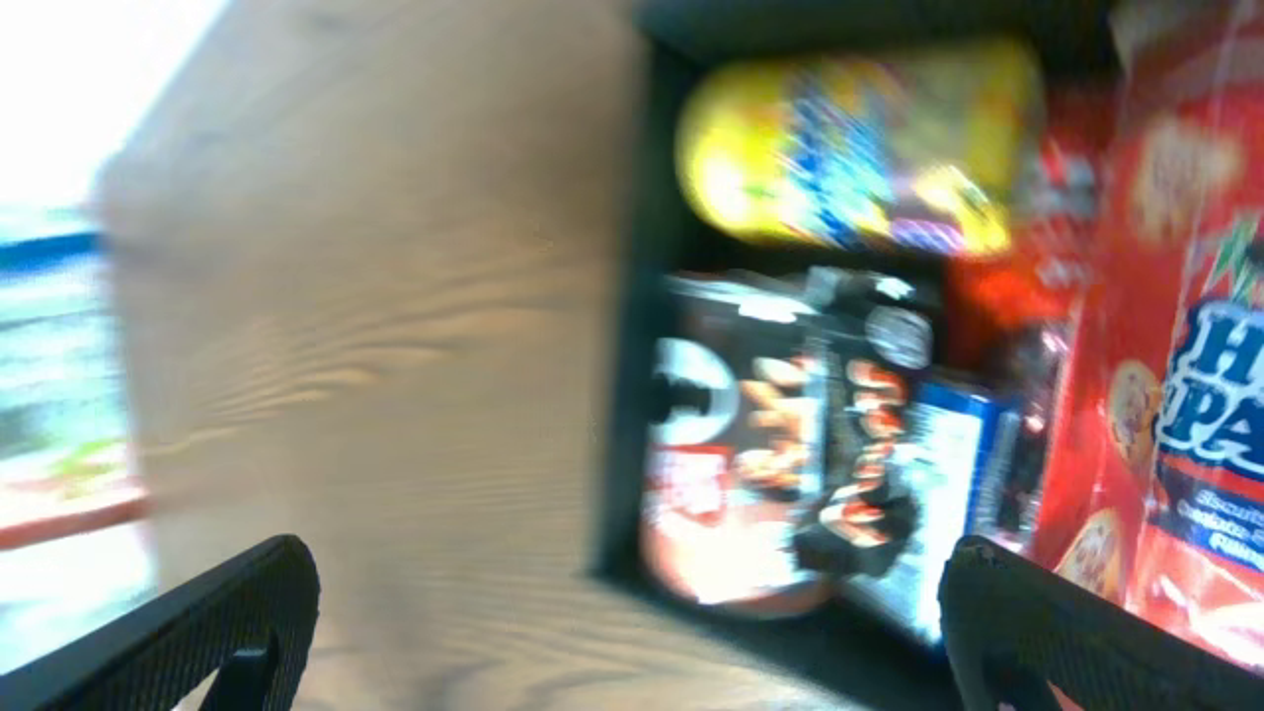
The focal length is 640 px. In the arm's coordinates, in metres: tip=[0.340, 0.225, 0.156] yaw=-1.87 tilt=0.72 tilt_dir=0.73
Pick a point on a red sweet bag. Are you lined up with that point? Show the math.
Red sweet bag: pixel (1156, 542)
Going straight down, the gripper lands at: (840, 461)
Gap right in the image ≈ 0.064 m
Gap up in the image ≈ 0.001 m
Image right, in the arm's axes = (cos(yaw), sin(yaw)) = (cos(-1.87), sin(-1.87)) = (-0.295, -0.956)
Image up, in the arm's axes = (-sin(yaw), cos(yaw)) = (0.956, -0.295)
Move = gap right * image right + gap up * image up = 0.064 * (-0.295, -0.956) + 0.001 * (0.956, -0.295) = (-0.018, -0.061) m
New position = tip + move = (0.340, 0.225) + (-0.018, -0.061) = (0.322, 0.164) m
Length of the move = sqrt((-0.018)^2 + (-0.061)^2) = 0.064 m
Lined up (within 0.02 m)? 0.064 >= 0.02, so no
